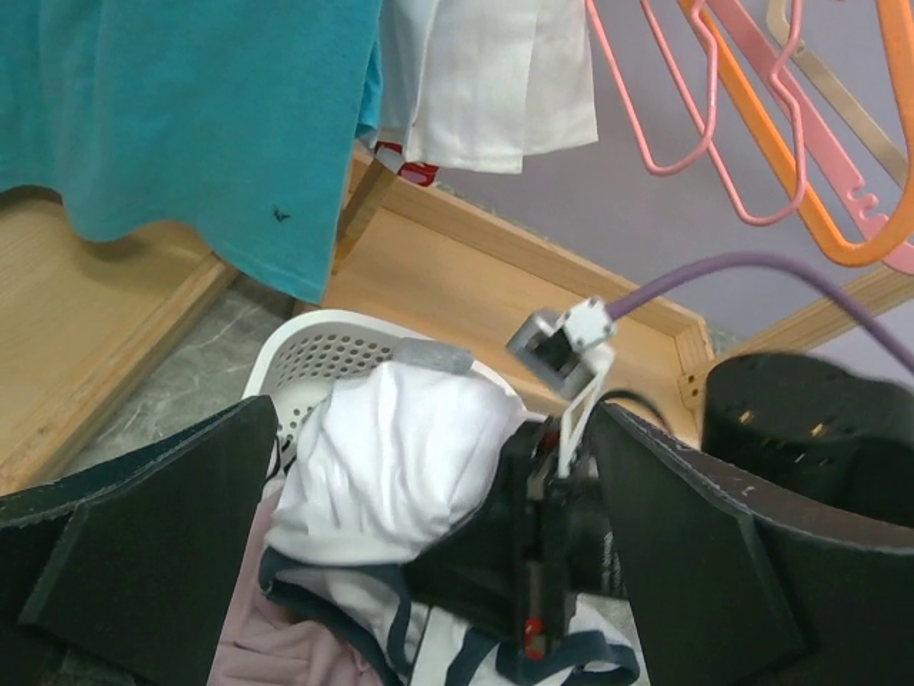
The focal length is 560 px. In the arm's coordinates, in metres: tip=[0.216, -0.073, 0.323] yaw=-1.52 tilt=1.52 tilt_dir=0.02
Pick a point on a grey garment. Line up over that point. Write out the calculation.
Grey garment: at (436, 356)
Where the gripper would land: (195, 605)
Gap right in the picture ≈ 0.103 m
Gap up in the picture ≈ 0.166 m
Picture right, in the arm's axes = (cos(yaw), sin(yaw)) = (cos(-1.52), sin(-1.52)) = (0.051, -0.999)
Picture up, in the arm's axes = (-sin(yaw), cos(yaw)) = (0.999, 0.051)
Move = gap right · picture right + gap up · picture up = 0.103 · (0.051, -0.999) + 0.166 · (0.999, 0.051) = (0.171, -0.094) m
Goal = tip + move = (0.216, -0.073) + (0.171, -0.094) = (0.387, -0.167) m
Distance to move = √(0.171² + (-0.094)²) = 0.195 m
Lined up to begin with (within 0.02 m)? 0.195 ≥ 0.02, so no
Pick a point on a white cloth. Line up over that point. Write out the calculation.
White cloth: at (487, 79)
Where the gripper would land: (195, 605)
Gap right in the picture ≈ 0.025 m
Gap up in the picture ≈ 0.204 m
Picture right, in the arm's axes = (cos(yaw), sin(yaw)) = (cos(-1.52), sin(-1.52)) = (0.051, -0.999)
Picture up, in the arm's axes = (-sin(yaw), cos(yaw)) = (0.999, 0.051)
Move = gap right · picture right + gap up · picture up = 0.025 · (0.051, -0.999) + 0.204 · (0.999, 0.051) = (0.205, -0.015) m
Goal = tip + move = (0.216, -0.073) + (0.205, -0.015) = (0.421, -0.088) m
Distance to move = √(0.205² + (-0.015)²) = 0.206 m
Lined up to begin with (within 0.02 m)? 0.206 ≥ 0.02, so no
